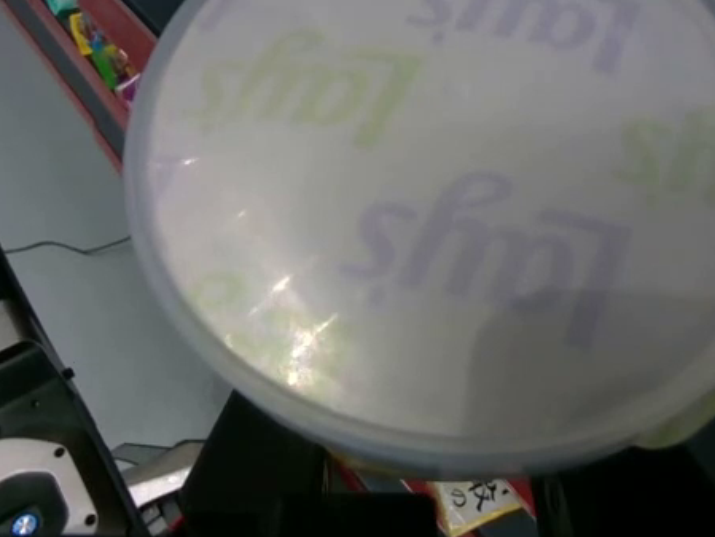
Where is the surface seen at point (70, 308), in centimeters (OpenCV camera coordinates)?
(-74.6, 10.4, 138.5)

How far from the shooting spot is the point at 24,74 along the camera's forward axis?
1.66 metres

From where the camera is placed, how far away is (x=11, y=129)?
5.175 ft

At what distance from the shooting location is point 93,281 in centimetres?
141.6

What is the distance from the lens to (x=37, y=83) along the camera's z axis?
164.6cm

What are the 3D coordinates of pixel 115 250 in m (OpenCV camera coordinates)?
(-0.661, -0.047, 1.451)

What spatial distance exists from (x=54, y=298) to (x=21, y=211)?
0.28 metres

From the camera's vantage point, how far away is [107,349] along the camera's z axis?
1327 millimetres

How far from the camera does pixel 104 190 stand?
1.49 metres

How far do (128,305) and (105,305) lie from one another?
60 millimetres

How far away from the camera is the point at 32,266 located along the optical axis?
1440mm

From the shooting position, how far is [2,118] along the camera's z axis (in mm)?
1595

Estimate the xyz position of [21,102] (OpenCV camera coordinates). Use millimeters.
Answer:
(-1018, -503, 1615)

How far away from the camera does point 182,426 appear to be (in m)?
1.22

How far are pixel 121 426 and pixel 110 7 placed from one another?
3.367ft
